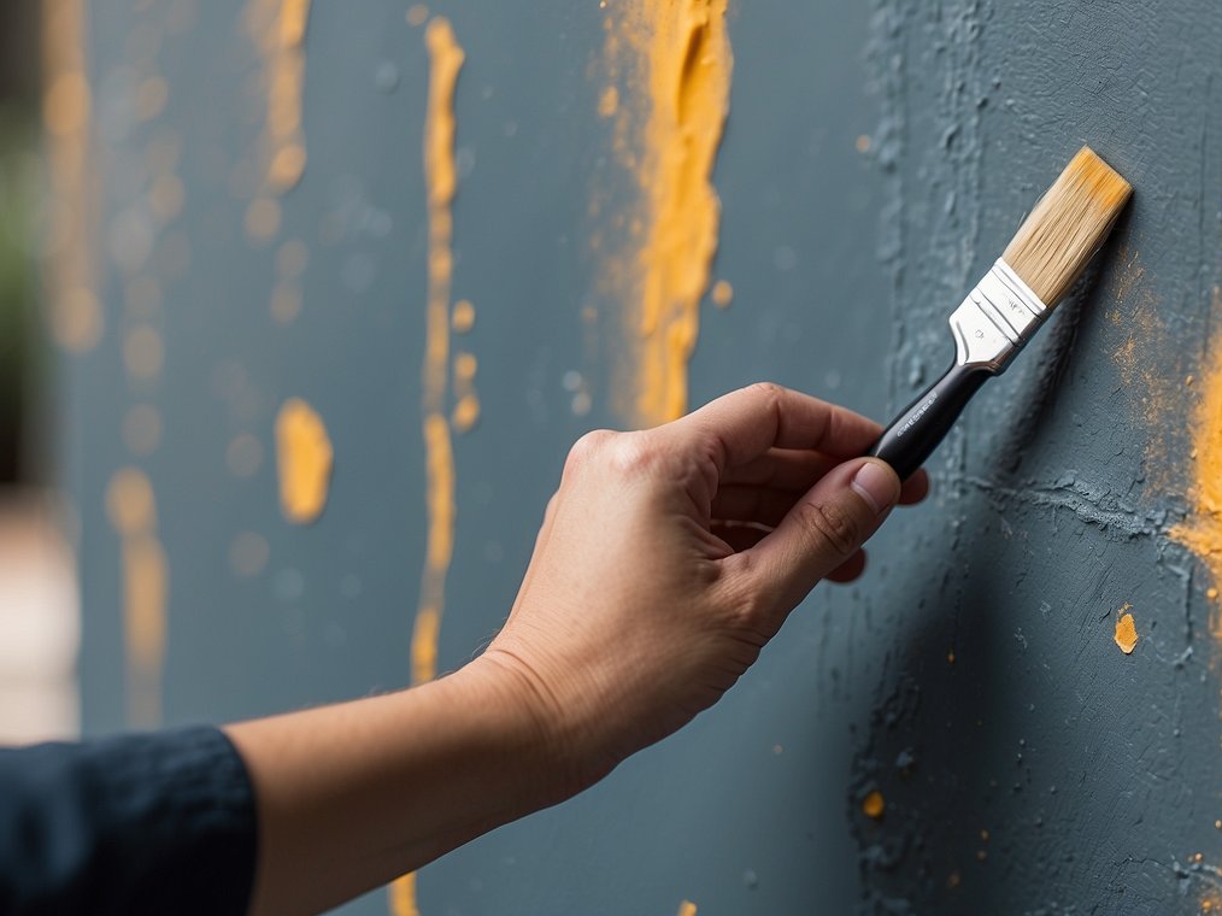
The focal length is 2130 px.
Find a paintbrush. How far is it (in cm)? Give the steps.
Position in the image: (1011, 303)
Edges: (893, 467), (1108, 168)
Size in the image = sqrt((1108 - 893)^2 + (467 - 168)^2) = 368 px
Real size: about 11.8 cm
Depth = focal length * real size / size in the image = 2130 * 11.8 / 368 = 68.3 cm
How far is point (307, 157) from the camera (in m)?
1.016
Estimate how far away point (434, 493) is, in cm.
92.8
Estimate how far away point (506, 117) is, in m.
0.866
